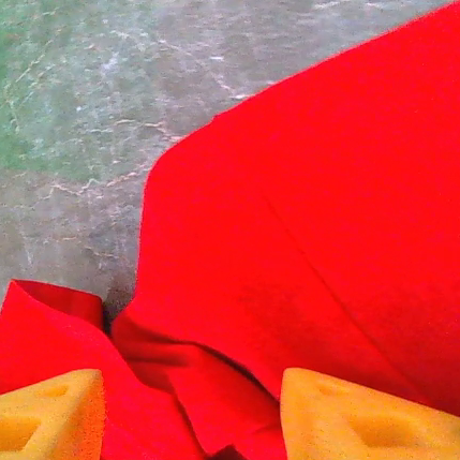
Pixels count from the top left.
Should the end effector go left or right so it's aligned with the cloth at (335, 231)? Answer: right
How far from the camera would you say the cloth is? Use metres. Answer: about 0.096 meters
